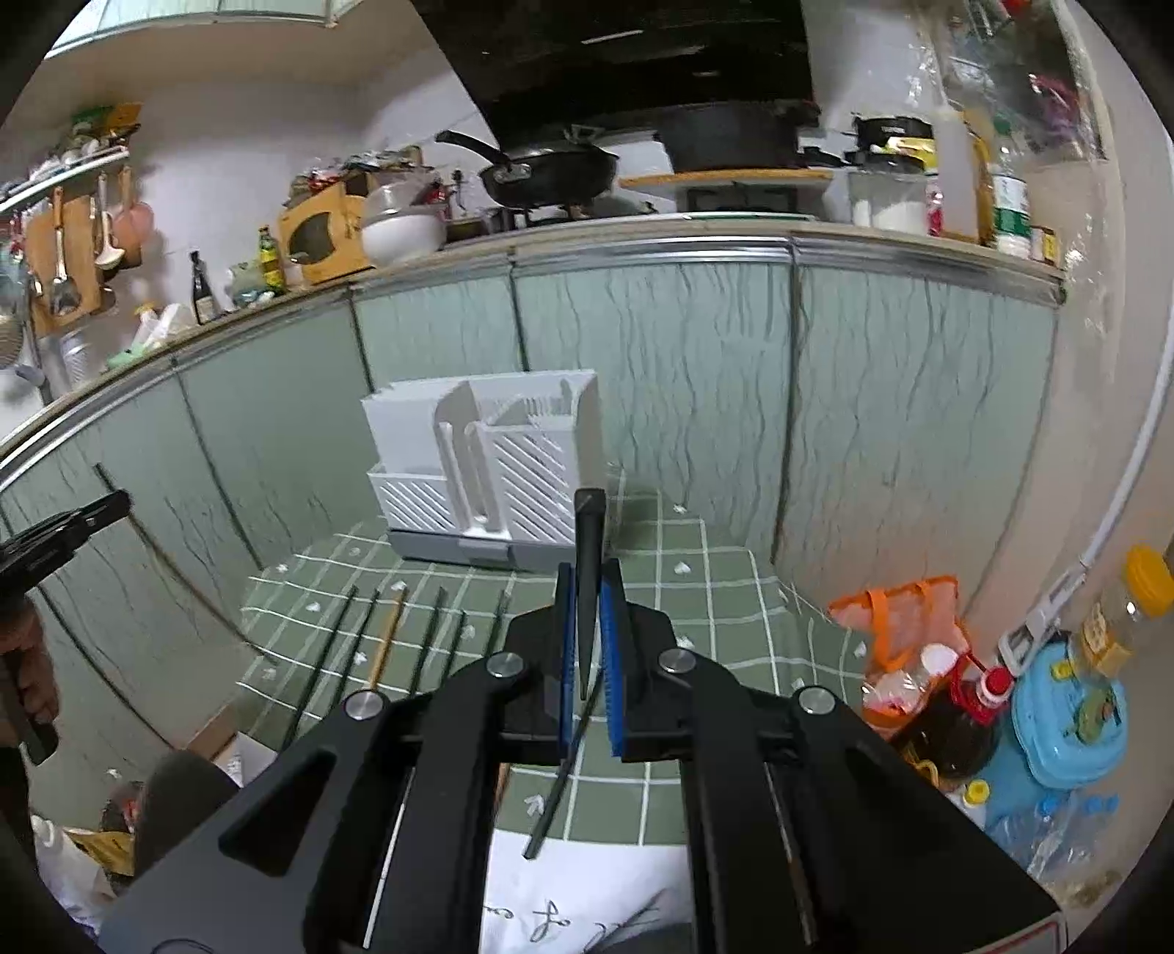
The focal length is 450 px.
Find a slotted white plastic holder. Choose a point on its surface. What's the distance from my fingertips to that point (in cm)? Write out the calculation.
Where the fingertips would meet: pixel (586, 593), depth: about 12.9 cm
Slotted white plastic holder: pixel (478, 475), depth: about 41.0 cm
Ahead = object depth - fingertip depth = 41.0 - 12.9 = 28.1 cm
Right of the fingertips: about -9.7 cm
Down from the fingertips: about -3.2 cm
Straight-line distance = sqrt(ahead^2 + right^2 + down^2) = sqrt(28.1^2 + (-9.7)^2 + (-3.2)^2) = 29.9 cm
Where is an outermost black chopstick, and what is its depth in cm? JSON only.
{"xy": [299, 710], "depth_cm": 30.1}
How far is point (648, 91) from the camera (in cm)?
83.2
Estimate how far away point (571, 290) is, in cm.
67.9
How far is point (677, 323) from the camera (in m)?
0.63
